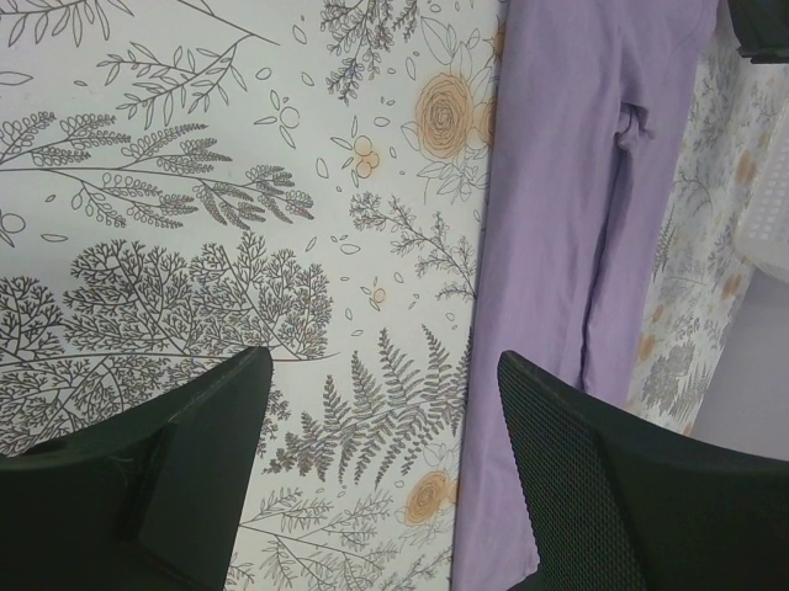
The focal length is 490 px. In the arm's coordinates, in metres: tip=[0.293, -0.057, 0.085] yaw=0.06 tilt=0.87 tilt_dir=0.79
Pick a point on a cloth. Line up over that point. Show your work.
Cloth: pixel (596, 86)
Spot straight below the gripper: (267, 299)
Gap right in the picture ≈ 0.206 m
Gap up in the picture ≈ 0.091 m
Picture right, in the arm's axes = (cos(yaw), sin(yaw)) = (cos(0.06), sin(0.06)) = (0.998, 0.060)
Picture up, in the arm's axes = (-sin(yaw), cos(yaw)) = (-0.060, 0.998)
Move = gap right × picture right + gap up × picture up = 0.206 × (0.998, 0.060) + 0.091 × (-0.060, 0.998) = (0.200, 0.103) m
New position = tip + move = (0.293, -0.057) + (0.200, 0.103) = (0.493, 0.046) m
Length of the move = √(0.200² + 0.103²) = 0.225 m
Already lined up (within 0.02 m)? 0.225 ≥ 0.02, so no
